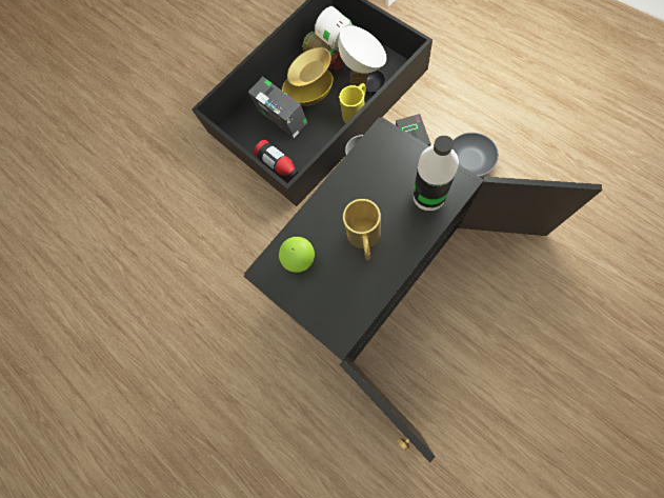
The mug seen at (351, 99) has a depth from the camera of 1.2 meters.
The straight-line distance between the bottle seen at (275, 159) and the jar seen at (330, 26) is 0.4 meters.
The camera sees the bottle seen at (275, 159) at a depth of 1.2 meters.
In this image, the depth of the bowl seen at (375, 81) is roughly 1.3 meters.
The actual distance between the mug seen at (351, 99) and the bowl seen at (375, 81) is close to 0.1 meters.
